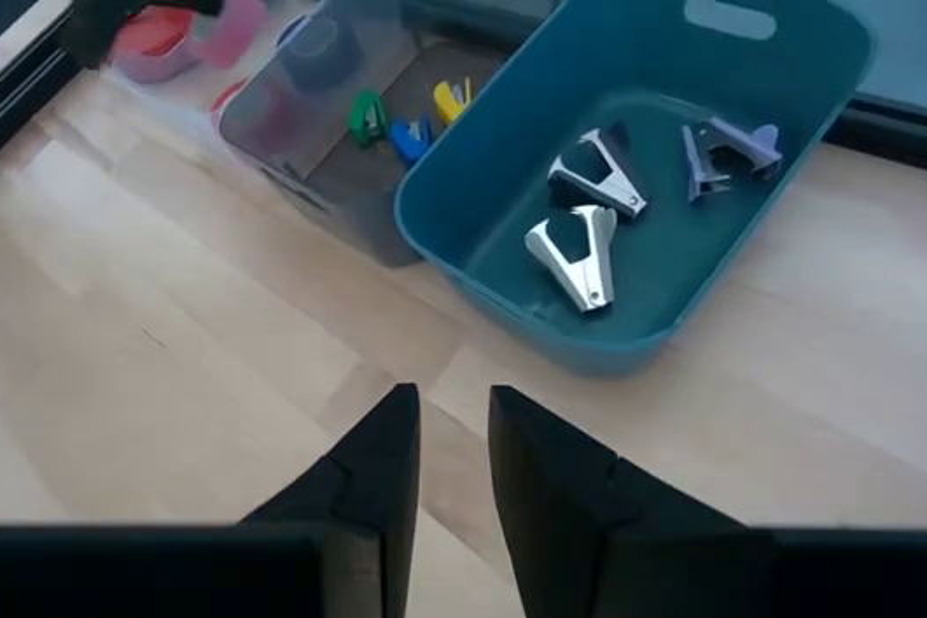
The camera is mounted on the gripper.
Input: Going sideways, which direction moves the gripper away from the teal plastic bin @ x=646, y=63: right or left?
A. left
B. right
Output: A
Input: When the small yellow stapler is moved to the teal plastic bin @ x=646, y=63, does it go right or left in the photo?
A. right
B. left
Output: A
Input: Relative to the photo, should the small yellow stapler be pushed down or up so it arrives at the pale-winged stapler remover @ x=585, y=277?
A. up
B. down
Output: B
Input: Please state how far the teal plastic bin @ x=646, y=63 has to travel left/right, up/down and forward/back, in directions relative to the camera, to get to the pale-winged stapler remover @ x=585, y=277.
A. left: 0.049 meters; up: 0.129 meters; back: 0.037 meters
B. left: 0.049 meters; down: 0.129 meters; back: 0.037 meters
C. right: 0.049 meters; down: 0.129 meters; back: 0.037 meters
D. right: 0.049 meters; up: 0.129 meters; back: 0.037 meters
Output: B
